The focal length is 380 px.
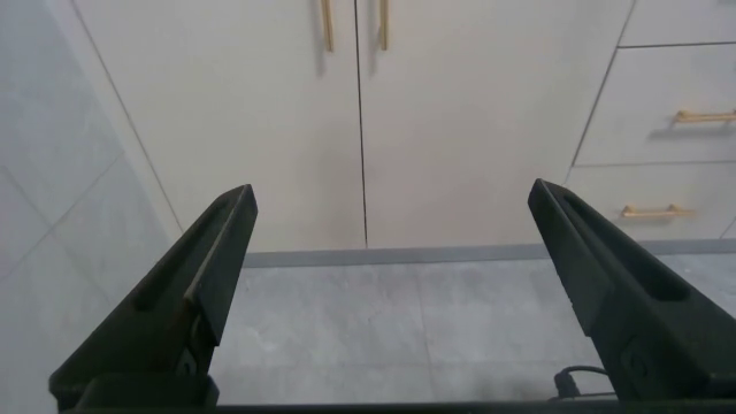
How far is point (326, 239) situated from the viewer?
0.882 m

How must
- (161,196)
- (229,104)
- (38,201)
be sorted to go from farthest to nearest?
(161,196), (229,104), (38,201)

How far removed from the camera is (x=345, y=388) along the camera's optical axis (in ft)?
2.496

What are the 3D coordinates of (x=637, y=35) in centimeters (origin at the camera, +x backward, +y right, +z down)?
(-58.1, 43.2, -28.0)

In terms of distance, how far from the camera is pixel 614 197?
0.814 m

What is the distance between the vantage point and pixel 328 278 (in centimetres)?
98.7

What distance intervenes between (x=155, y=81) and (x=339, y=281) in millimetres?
611

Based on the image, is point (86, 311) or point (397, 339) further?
point (397, 339)

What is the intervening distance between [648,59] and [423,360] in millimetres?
700

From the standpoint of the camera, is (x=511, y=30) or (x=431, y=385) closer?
(x=511, y=30)

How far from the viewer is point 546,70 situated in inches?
24.31

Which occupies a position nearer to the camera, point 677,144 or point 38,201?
point 38,201

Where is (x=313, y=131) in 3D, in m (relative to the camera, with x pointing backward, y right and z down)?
(-0.690, -0.099, -0.147)

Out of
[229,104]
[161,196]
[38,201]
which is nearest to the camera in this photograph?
[38,201]

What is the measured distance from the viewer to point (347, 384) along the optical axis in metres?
0.765

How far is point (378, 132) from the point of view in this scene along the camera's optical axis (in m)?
0.694

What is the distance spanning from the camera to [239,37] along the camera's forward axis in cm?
57.6

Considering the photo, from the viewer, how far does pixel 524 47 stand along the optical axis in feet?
1.940

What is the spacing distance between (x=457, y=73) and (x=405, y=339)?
1.874 feet

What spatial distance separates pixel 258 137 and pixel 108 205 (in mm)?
291

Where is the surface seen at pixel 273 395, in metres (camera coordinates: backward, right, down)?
(-0.752, -0.191, 0.376)

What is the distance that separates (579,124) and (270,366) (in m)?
0.791

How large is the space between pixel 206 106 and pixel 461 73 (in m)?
0.445
